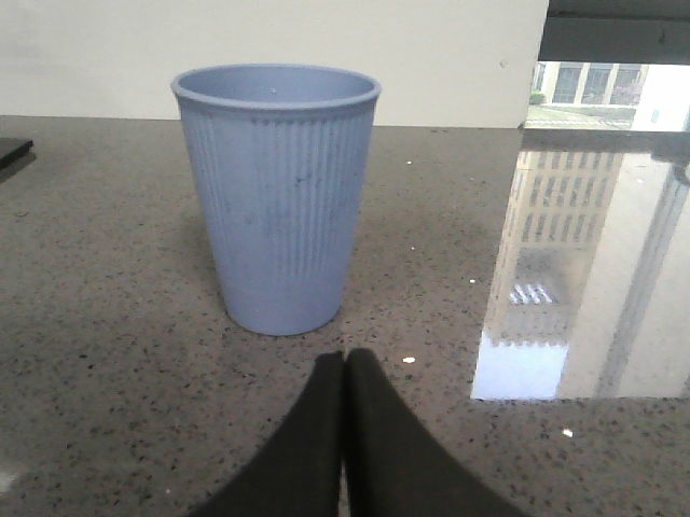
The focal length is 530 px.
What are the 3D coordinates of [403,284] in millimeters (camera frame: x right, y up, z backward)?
(29, -20, -283)

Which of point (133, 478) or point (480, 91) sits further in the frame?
point (480, 91)

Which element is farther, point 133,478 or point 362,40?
point 362,40

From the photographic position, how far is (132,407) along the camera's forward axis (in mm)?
198

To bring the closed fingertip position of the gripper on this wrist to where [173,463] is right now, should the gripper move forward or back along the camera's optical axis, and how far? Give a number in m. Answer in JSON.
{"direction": "forward", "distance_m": 0.060}

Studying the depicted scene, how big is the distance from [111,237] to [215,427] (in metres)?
0.172

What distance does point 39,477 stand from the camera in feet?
0.558

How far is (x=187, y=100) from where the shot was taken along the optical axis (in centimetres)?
18.9

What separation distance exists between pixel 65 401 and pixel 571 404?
194mm

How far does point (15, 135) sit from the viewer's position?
19.00 inches

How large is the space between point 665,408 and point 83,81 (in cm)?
55.6

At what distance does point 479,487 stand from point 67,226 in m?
0.326

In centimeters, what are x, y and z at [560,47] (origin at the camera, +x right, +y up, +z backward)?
(33.0, 31.2, -83.2)

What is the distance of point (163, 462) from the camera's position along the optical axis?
17.7 cm

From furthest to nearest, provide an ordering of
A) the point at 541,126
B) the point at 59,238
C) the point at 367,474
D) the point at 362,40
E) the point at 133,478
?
the point at 541,126
the point at 362,40
the point at 59,238
the point at 133,478
the point at 367,474

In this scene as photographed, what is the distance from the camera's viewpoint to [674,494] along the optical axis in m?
0.174

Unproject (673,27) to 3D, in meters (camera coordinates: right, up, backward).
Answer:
(0.507, 0.344, -0.831)

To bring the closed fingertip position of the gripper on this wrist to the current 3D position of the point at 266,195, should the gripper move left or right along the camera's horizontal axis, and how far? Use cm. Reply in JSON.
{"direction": "left", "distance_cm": 3.1}

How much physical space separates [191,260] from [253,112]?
141 mm

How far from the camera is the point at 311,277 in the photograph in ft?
0.731

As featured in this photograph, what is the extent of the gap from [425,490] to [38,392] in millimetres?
189

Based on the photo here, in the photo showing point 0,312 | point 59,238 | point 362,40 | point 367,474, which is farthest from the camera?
point 362,40

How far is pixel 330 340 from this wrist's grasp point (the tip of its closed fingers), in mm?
121

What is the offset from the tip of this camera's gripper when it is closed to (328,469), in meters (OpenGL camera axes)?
(-0.003, 0.002, 0.046)

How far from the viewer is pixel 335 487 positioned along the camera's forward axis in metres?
0.068

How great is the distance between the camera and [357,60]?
20.97 inches

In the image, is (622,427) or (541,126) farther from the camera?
(541,126)
